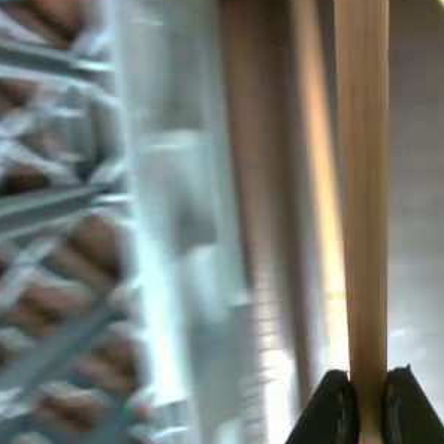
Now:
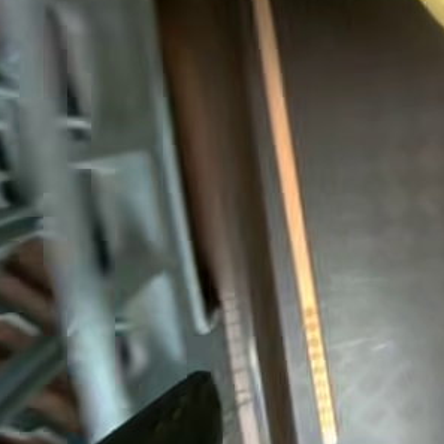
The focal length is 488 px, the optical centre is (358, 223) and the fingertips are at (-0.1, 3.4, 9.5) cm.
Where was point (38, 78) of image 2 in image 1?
[122, 65]
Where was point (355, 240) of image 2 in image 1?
[384, 230]
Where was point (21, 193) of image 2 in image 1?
[93, 173]
